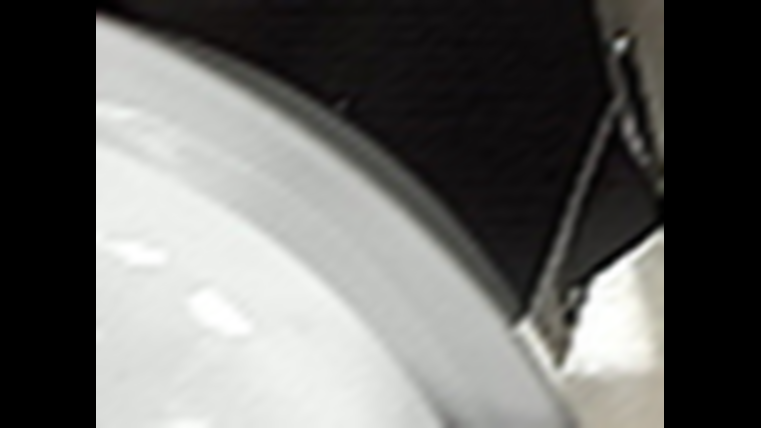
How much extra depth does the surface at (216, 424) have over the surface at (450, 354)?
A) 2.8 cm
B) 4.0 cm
B

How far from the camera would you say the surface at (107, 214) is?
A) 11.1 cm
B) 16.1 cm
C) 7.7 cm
B

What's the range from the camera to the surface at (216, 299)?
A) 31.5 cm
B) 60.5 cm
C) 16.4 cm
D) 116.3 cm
C

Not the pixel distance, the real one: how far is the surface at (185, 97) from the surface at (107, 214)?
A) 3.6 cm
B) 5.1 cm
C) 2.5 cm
B

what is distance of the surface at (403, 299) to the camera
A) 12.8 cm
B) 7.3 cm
A

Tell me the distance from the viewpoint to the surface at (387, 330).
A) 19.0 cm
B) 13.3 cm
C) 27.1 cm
B

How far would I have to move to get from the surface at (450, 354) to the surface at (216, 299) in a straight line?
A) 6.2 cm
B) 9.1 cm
A

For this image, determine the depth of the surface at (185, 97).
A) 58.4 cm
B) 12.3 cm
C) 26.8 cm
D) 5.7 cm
B

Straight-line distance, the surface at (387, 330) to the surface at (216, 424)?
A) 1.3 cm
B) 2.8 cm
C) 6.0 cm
C

